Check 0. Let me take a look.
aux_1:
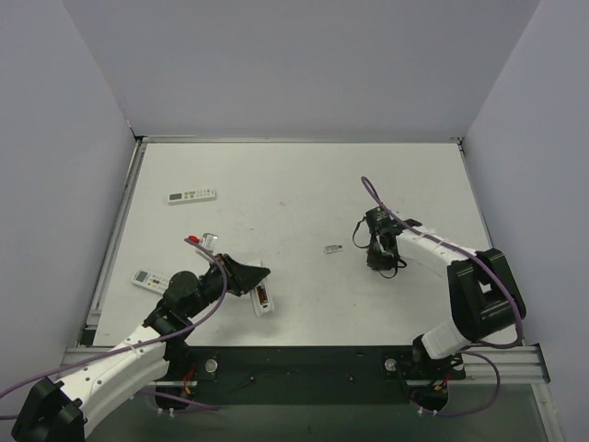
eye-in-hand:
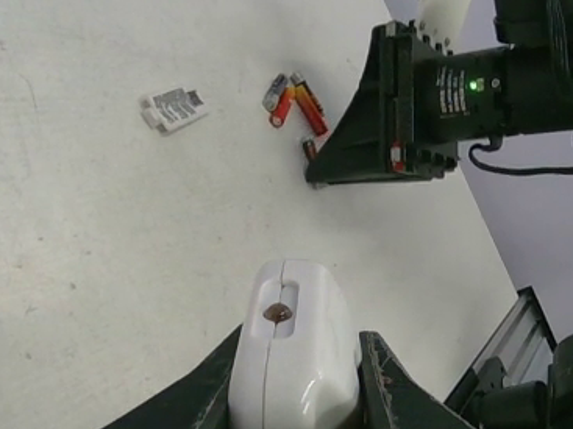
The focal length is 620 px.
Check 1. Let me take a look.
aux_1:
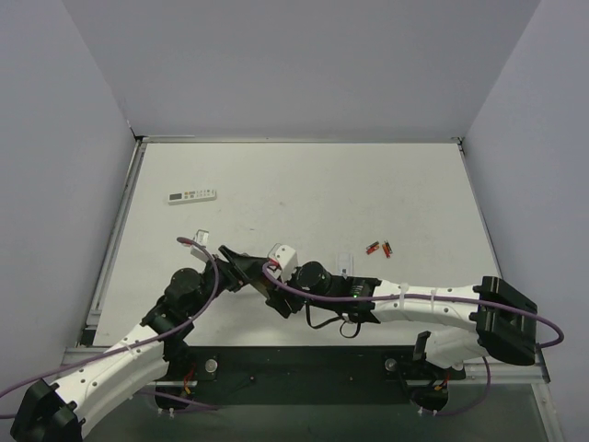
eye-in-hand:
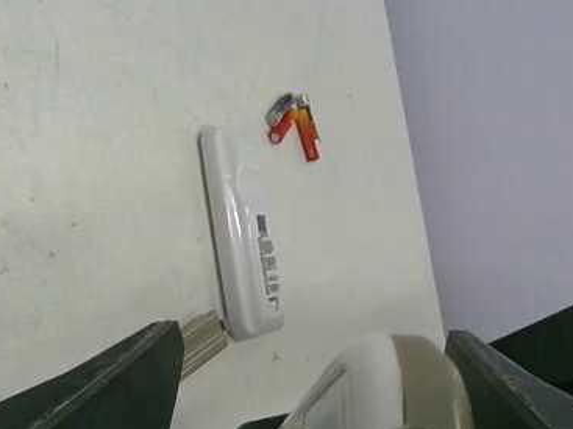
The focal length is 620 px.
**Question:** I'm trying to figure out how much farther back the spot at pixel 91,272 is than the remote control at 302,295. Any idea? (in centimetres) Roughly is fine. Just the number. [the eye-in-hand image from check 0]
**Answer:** 18

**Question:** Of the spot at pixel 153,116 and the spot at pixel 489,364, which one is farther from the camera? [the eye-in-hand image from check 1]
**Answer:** spot at pixel 153,116

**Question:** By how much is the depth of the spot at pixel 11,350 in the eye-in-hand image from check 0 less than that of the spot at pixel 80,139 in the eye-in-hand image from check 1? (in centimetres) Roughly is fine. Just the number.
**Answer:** 6

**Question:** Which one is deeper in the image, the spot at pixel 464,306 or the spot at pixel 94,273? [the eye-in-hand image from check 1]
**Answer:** spot at pixel 464,306

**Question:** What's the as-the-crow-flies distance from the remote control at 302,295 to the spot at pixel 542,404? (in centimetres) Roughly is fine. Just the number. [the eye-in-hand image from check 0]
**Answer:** 44

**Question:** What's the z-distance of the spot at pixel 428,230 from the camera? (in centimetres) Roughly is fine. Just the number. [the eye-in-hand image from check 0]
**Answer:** 61

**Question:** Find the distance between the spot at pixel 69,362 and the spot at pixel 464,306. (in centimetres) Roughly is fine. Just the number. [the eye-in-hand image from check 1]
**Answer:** 63

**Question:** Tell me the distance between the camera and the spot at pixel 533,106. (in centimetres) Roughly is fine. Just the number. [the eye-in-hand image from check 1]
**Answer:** 75

